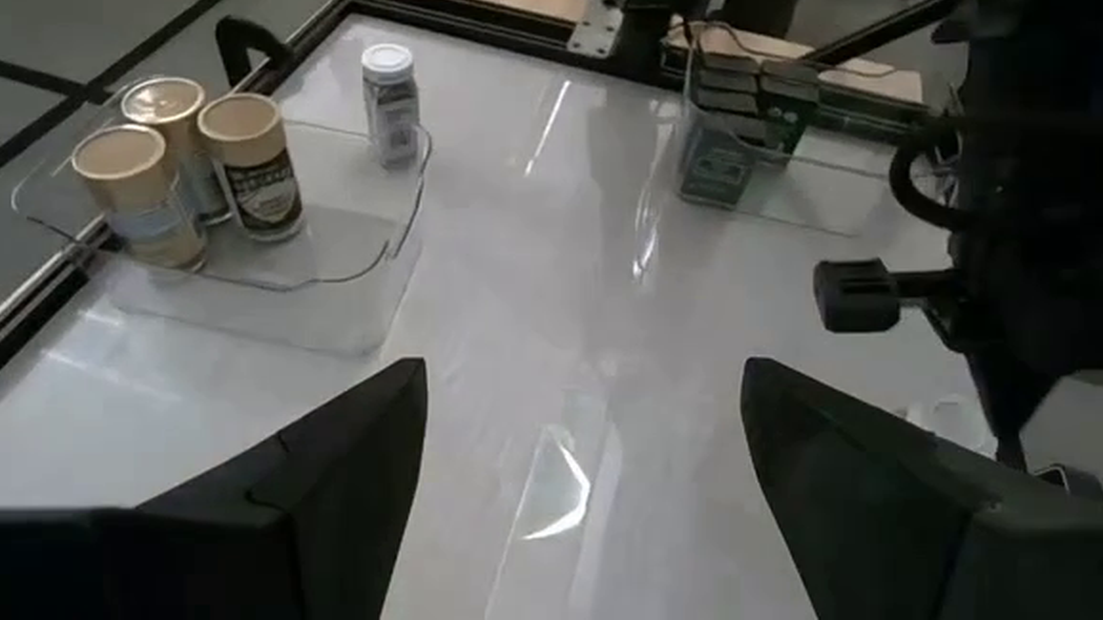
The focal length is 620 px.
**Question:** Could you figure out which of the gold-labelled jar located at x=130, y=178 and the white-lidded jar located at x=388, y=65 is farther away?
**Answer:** I think the white-lidded jar.

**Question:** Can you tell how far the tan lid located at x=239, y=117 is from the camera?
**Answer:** The tan lid located at x=239, y=117 sits about 46.2 cm away.

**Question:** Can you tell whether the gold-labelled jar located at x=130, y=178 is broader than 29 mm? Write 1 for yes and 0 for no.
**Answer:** 1

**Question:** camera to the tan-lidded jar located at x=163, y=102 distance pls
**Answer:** The camera is 46.3 cm from the tan-lidded jar located at x=163, y=102.

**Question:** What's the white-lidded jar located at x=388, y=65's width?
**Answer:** Around 4.8 cm, I'd say.

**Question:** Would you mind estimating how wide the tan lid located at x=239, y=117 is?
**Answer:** Approximately 5.8 cm.

